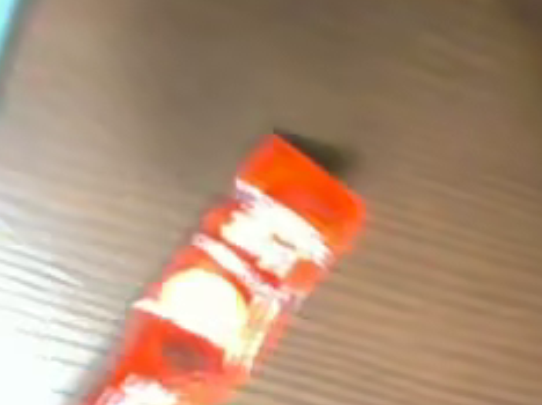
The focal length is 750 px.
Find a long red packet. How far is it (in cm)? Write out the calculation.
Location: (276, 232)
Opposite edges: (128, 322), (225, 397)
Apparent size = √((225 - 128)² + (397 - 322)²) = 123 px
Real size ≈ 3.7 cm
Distance = focal length × real size / apparent size = 750 × 3.7 / 123 = 22.6 cm
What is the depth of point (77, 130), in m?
0.210
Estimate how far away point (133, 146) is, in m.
0.214
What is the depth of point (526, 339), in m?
0.244
